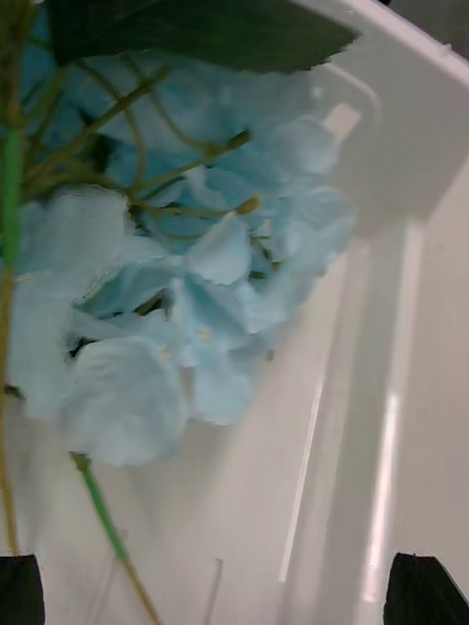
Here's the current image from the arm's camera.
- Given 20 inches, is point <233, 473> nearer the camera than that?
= yes
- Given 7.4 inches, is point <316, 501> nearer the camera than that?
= no
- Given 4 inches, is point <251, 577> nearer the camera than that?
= no
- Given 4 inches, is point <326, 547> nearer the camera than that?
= no
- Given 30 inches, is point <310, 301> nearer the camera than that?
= yes
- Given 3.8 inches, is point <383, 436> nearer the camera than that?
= no
